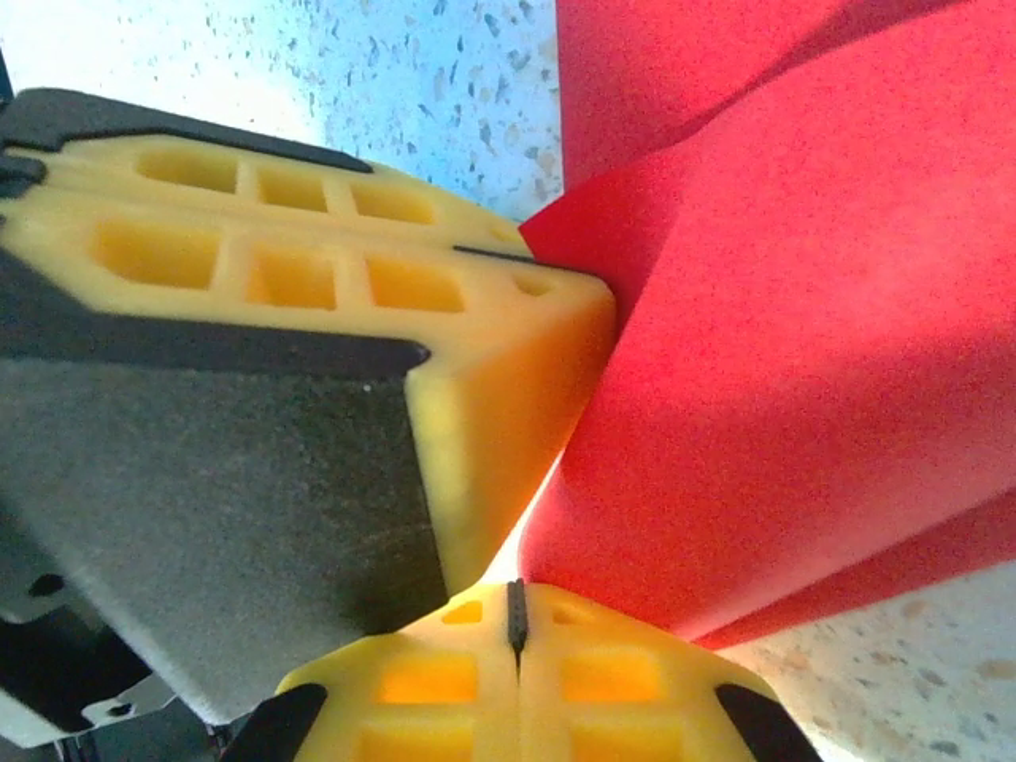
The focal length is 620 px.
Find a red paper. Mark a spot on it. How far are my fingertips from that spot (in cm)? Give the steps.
Where the fingertips would meet: at (519, 618), depth ≈ 9.3 cm
Red paper: at (802, 405), depth ≈ 6.1 cm
Forward = object depth - fingertip depth = 6.1 - 9.3 = -3.2 cm
Right of the fingertips ≈ 2.7 cm
Down from the fingertips ≈ -3.3 cm
Distance = sqrt(forward^2 + right^2 + down^2) = sqrt((-3.2)^2 + 2.7^2 + (-3.3)^2) = 5.3 cm
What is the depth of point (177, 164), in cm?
7.0
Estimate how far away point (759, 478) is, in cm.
6.6
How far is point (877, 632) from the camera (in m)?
0.07
